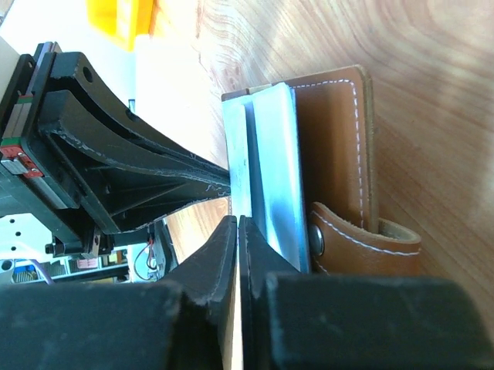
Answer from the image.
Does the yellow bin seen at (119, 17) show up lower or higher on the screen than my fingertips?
higher

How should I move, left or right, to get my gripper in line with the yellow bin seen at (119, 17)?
left

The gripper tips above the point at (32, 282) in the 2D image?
yes

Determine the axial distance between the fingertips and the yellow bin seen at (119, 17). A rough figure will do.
about 0.35 m

